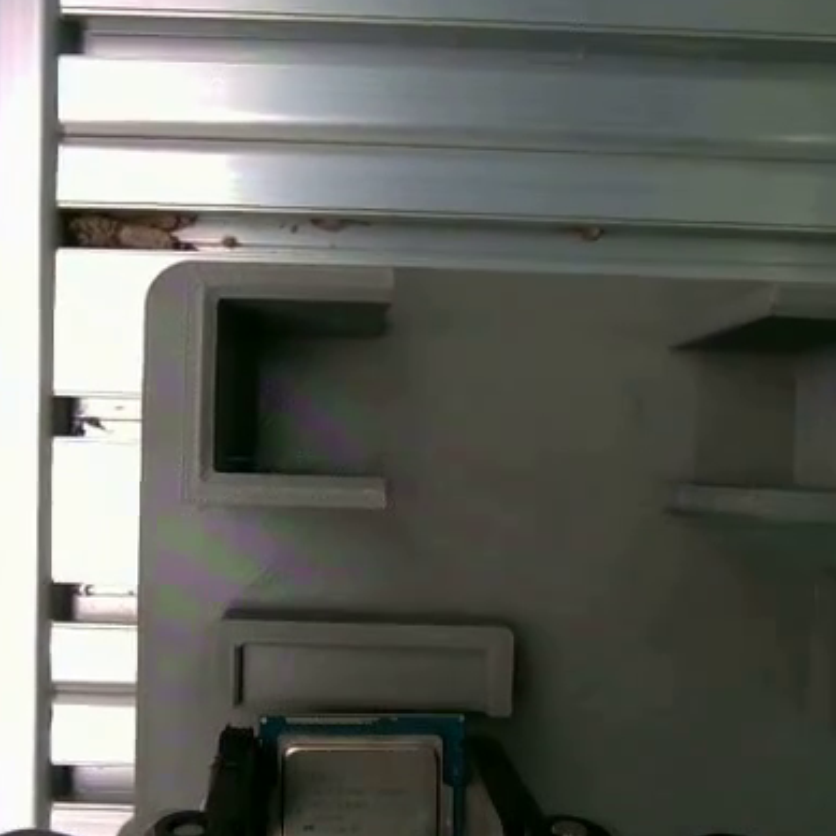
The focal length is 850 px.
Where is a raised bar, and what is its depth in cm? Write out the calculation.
Pixel: (370, 667)
Endpoints: (231, 667), (514, 667)
Size in the image = 514 - 231 = 283 px
True size ~ 5.5 cm
Depth = focal length * true size / size in the image = 850 * 5.5 / 283 = 16.5 cm
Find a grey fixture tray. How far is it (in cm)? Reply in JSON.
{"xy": [609, 589], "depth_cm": 17.7}
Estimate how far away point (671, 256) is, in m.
0.184
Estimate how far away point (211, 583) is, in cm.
17.6
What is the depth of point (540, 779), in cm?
17.9
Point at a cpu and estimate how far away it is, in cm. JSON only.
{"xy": [359, 819], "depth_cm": 15.4}
